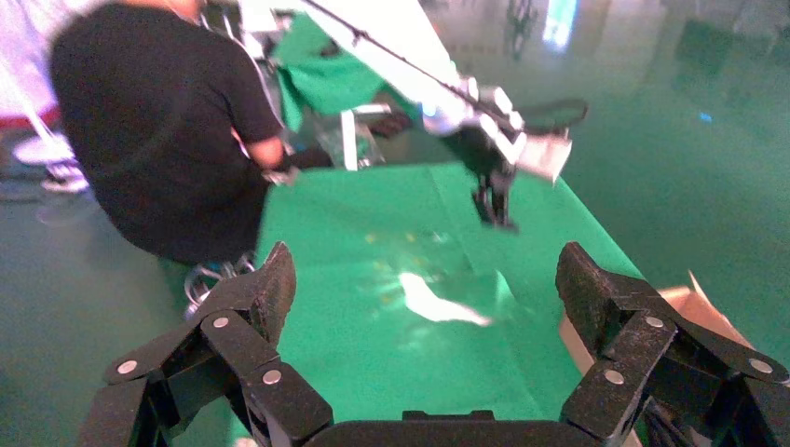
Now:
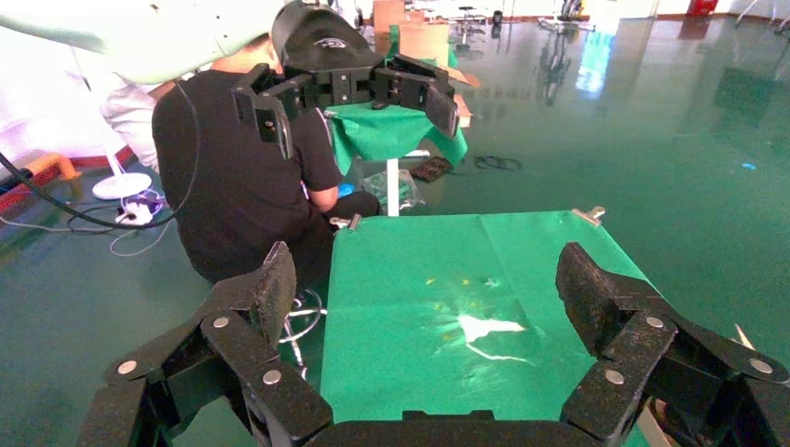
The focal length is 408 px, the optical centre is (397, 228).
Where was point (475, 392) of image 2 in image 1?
[416, 357]
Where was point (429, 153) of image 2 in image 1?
[389, 108]
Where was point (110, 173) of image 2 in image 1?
[34, 135]
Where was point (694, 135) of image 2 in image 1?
[656, 87]
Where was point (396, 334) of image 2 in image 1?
[330, 297]
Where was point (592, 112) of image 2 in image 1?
[559, 65]
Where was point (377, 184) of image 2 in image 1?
[335, 141]
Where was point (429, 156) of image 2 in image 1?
[390, 112]
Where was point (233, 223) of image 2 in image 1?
[155, 182]
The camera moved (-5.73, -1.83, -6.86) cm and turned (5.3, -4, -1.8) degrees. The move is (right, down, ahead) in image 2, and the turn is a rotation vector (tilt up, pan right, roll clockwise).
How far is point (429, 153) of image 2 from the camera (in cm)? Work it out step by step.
Same point in image 1: (389, 108)
Lens distortion: small
Corrected for the turn = (389, 108) rotated by (-5.3, 4, 1.8) degrees = (420, 148)
Parallax in x = 420 - 429 = -9 px, too small to triangulate
Estimated depth: about 247.8 cm
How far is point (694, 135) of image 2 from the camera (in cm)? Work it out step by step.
Same point in image 1: (656, 87)
Lens distortion: small
Corrected for the turn = (656, 87) rotated by (-5.3, 4, 1.8) degrees = (694, 131)
Parallax in y = 131 - 135 = -4 px, too small to triangulate
Estimated depth: about 274.3 cm
